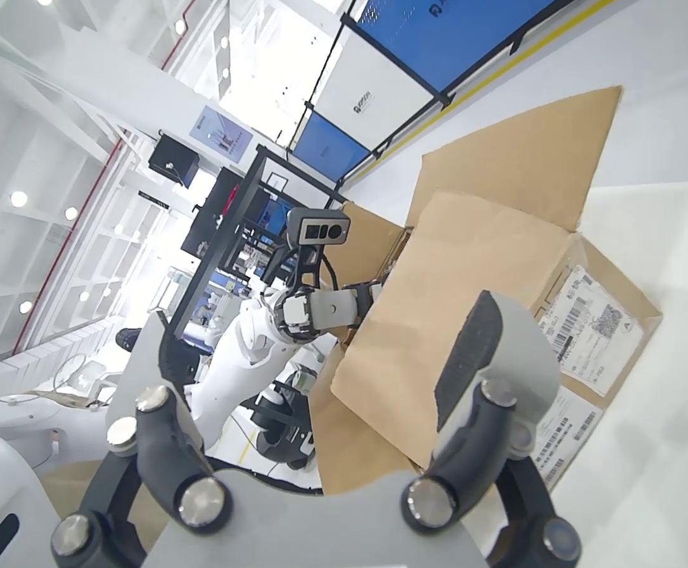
The range from the camera to the spot at pixel <485, 31> is 200.3 centimeters.
The spot at pixel <483, 428> is at a depth of 7.0 centimeters.
Along the viewing axis, the spot at pixel <543, 4> lies beyond the spot at pixel <627, 520> by 147.0 centimeters.
The distance from the camera to the spot at pixel <583, 90> exceeds that to the spot at pixel <593, 562> by 109.0 centimeters.
Going straight from the spot at pixel <627, 520> to the spot at pixel <485, 31> covers 270.8 centimeters.
